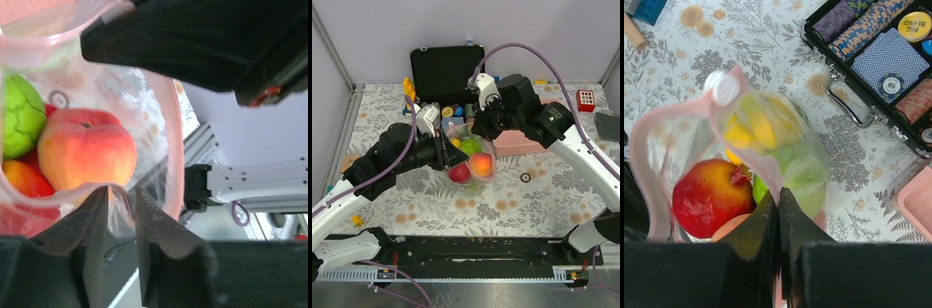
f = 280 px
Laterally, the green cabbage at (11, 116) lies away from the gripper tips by 0.076 metres to the left.
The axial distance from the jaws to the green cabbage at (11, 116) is 0.063 metres.
